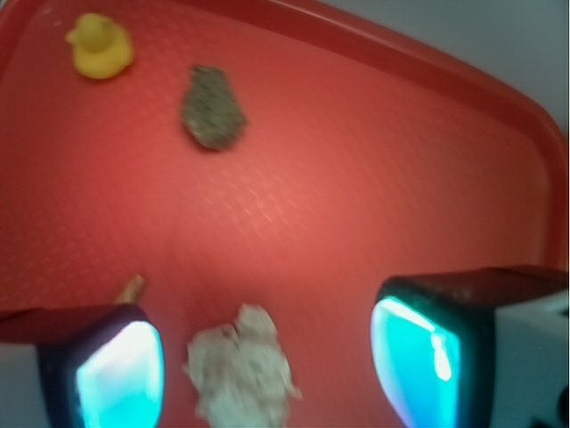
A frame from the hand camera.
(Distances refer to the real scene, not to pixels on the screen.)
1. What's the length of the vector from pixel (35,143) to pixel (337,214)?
Approx. 181 mm
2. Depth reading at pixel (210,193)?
Approx. 169 mm
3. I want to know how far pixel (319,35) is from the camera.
Approx. 179 mm
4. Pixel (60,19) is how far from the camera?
Approx. 162 mm
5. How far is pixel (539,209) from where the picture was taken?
Approx. 199 mm
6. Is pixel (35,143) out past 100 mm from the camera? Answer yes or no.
Yes
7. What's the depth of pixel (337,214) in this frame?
Approx. 179 mm
